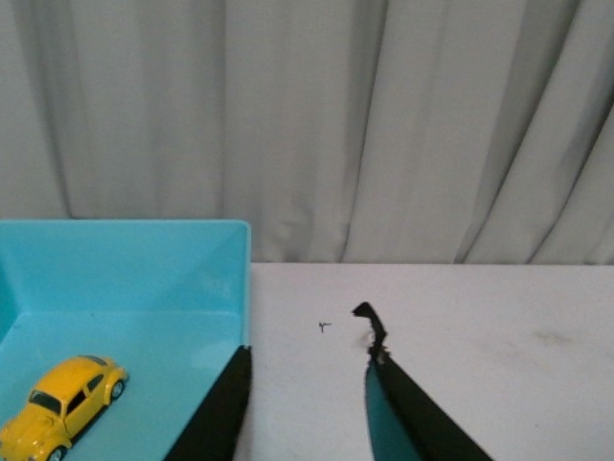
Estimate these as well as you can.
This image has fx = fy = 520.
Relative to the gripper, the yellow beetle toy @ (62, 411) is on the left.
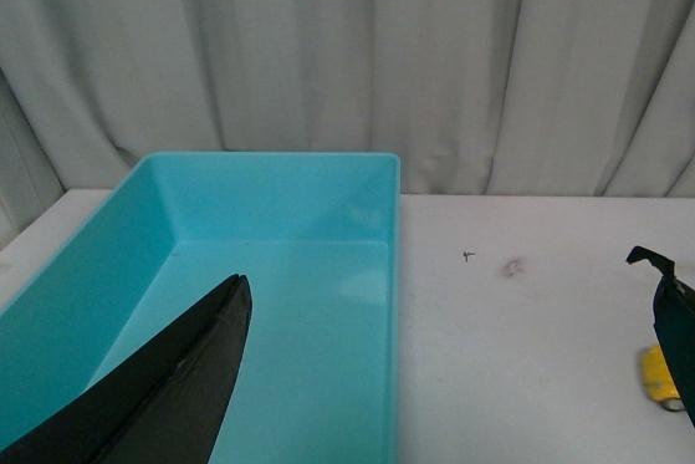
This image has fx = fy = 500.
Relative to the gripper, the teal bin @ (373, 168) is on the left.
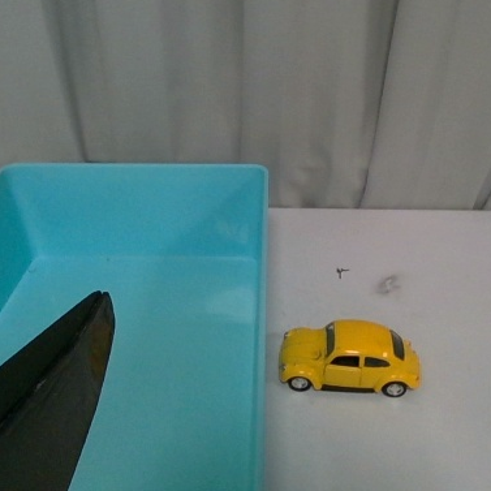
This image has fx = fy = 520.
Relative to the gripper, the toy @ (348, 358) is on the right.
